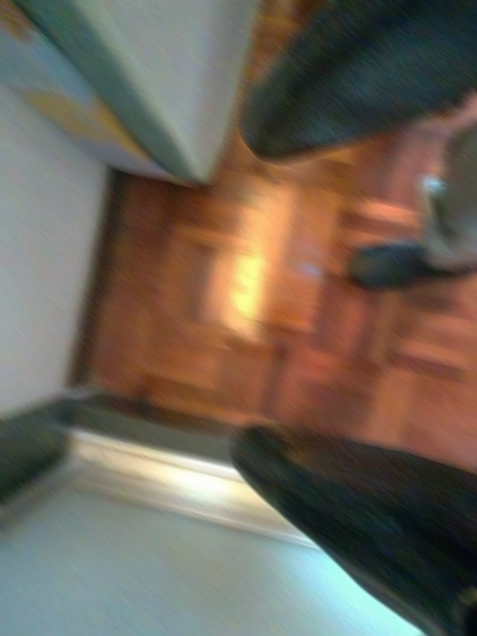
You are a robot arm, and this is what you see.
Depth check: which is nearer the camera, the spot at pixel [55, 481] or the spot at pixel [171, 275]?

spot at pixel [55, 481]

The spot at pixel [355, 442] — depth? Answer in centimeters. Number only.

8.9

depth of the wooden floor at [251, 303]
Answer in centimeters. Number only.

68.5

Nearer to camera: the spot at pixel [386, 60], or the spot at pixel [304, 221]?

spot at pixel [386, 60]

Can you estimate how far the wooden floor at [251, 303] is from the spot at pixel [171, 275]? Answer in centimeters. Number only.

13.7

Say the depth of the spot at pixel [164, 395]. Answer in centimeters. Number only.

70.7

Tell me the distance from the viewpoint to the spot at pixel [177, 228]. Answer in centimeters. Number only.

69.1

